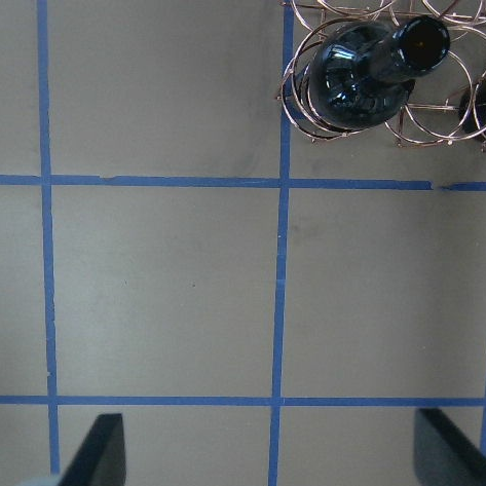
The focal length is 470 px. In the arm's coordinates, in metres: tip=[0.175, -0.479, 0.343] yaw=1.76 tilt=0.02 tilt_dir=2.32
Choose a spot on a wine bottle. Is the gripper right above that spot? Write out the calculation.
Wine bottle: pixel (364, 69)
Spot straight below the gripper: (238, 273)
Error right in the picture: about 0.072 m
Error up in the picture: about 0.154 m
Picture right, in the arm's axes = (cos(yaw), sin(yaw)) = (cos(1.76), sin(1.76)) = (-0.188, 0.982)
Picture up, in the arm's axes = (-sin(yaw), cos(yaw)) = (-0.982, -0.188)
Move = error right * picture right + error up * picture up = 0.072 * (-0.188, 0.982) + 0.154 * (-0.982, -0.188) = (-0.165, 0.042) m
New position = tip + move = (0.175, -0.479) + (-0.165, 0.042) = (0.010, -0.437) m
Length of the move = sqrt((-0.165)^2 + 0.042^2) = 0.170 m
Lined up (within 0.02 m)? 0.170 >= 0.02, so no
